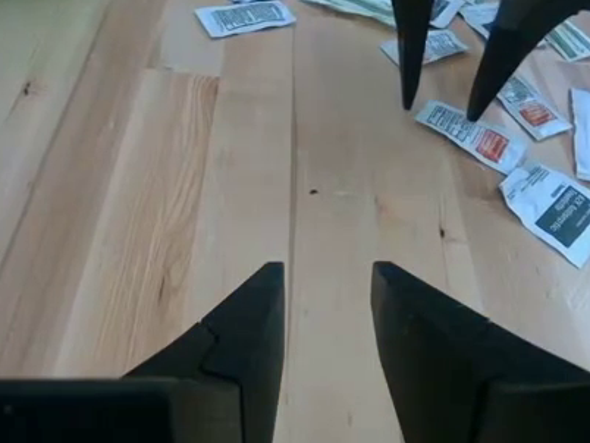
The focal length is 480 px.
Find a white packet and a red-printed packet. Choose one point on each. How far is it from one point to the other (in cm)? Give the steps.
White packet: at (567, 214), depth ≈ 25.5 cm
Red-printed packet: at (482, 138), depth ≈ 28.2 cm
Difference across the image ≈ 5.7 cm
Depth difference = 28.2 - 25.5 = 2.7 cm
Total distance = √(difference across the image² + depth difference²) = √(5.7² + 2.7²) = 6.3 cm
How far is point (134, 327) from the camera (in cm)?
19.0
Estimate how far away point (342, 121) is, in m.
0.278
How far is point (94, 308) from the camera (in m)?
0.192
